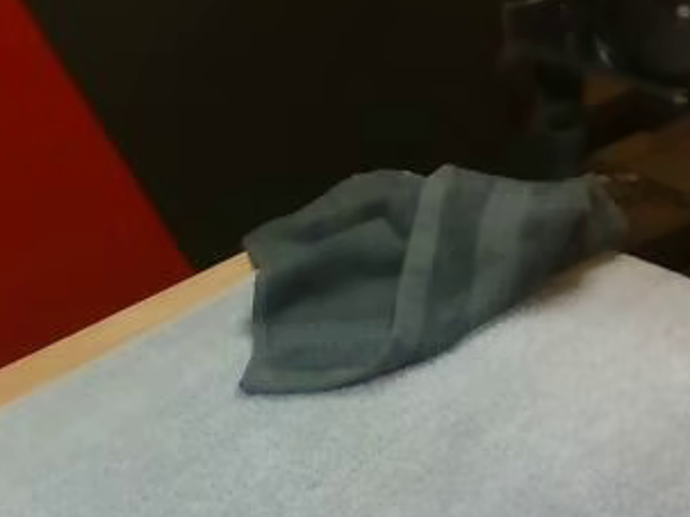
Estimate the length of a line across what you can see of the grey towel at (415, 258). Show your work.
Physical size ≈ 24.4 cm
Edges: (253, 315), (604, 194)
Apparent size = sqrt((604 - 253)^2 + (315 - 194)^2) = 371 px
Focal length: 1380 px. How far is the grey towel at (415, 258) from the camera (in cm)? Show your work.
Distance from the camera = focal length * physical size / apparent size = 1380 * 24.4 / 371 = 90.8 cm
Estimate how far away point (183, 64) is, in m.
1.256
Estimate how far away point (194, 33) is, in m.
1.245
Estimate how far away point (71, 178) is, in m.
1.245
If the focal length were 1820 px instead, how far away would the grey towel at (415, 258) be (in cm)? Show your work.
Distance from the camera = focal length * physical size / apparent size = 1820 * 24.4 / 371 = 119.7 cm
